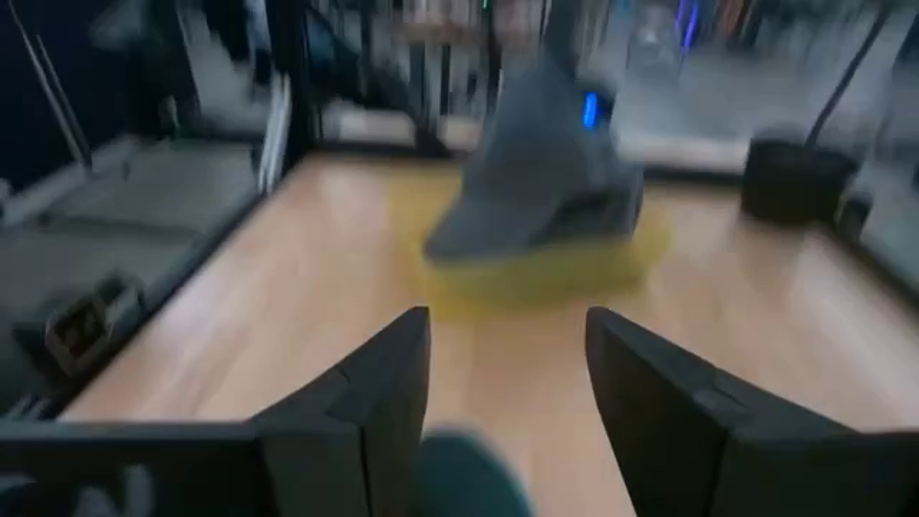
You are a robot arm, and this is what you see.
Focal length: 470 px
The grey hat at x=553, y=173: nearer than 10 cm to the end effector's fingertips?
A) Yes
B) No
B
